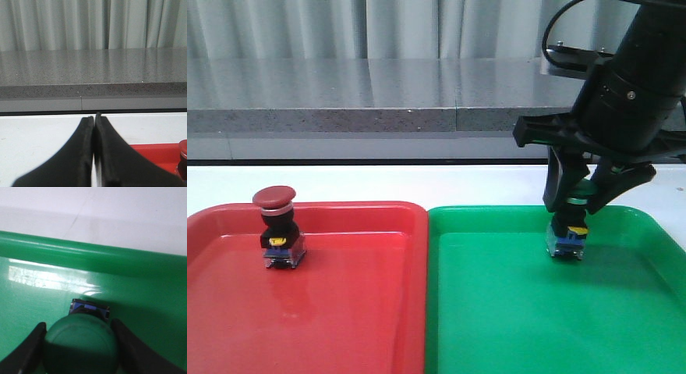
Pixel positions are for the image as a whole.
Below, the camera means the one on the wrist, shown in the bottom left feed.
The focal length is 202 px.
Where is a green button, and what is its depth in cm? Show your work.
Location: (81, 349)
Edges: (43, 348), (117, 348)
Size in pixels = 117 - 43 = 74 px
Actual size ≈ 3.5 cm
Distance = focal length × actual size / size in pixels = 202 × 3.5 / 74 = 9.6 cm
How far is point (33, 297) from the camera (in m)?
0.19
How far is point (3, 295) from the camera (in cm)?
19.4
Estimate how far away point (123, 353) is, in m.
0.09
